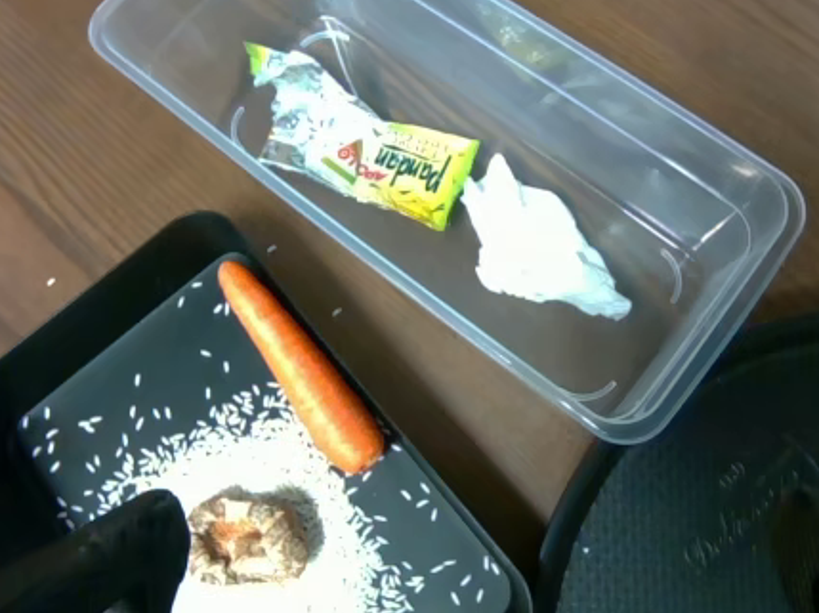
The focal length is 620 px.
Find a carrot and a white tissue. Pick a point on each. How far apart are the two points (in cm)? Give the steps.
Carrot: pixel (329, 407), depth ≈ 31.1 cm
White tissue: pixel (541, 264), depth ≈ 31.5 cm
Gap in the image plane ≈ 12.9 cm
Depth gap = 31.5 − 31.1 = 0.4 cm
Distance = √(gap in the image plane² + depth gap²) = √(12.9² + 0.4²) = 12.9 cm
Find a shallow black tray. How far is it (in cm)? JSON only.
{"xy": [2, 487], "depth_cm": 32.5}
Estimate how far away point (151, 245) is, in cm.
32.5
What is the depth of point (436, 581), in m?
0.305
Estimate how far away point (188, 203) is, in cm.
37.4
